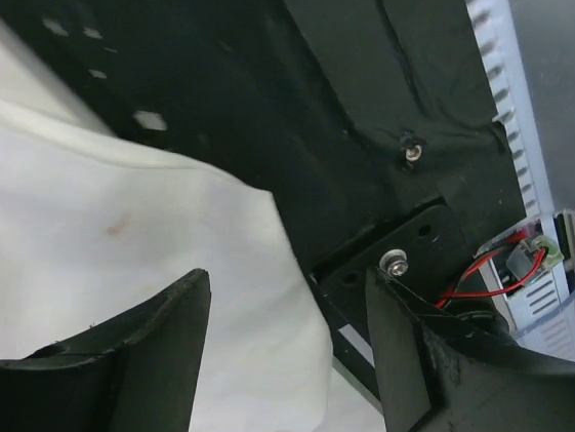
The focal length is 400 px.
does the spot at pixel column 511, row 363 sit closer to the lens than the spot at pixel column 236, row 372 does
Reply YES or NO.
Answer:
YES.
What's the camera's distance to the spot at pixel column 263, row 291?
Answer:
It's roughly 183 millimeters from the lens.
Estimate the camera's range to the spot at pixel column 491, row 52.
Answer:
147 millimeters from the camera.
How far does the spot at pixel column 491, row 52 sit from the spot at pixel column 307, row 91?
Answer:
approx 70 millimeters
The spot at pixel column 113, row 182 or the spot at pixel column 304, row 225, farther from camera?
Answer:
The spot at pixel column 304, row 225 is more distant.
